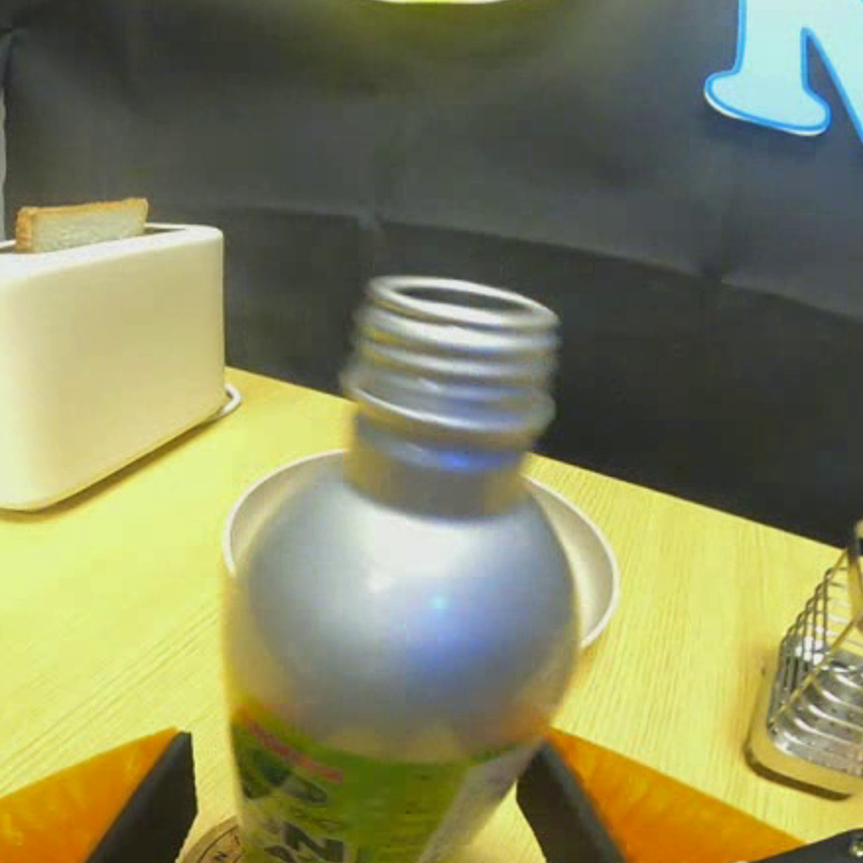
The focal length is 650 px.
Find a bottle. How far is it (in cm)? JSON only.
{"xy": [398, 601], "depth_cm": 8.2}
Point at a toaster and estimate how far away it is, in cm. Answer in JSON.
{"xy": [67, 345], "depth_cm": 35.0}
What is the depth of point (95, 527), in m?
0.368
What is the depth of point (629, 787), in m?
0.108
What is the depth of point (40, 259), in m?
0.313
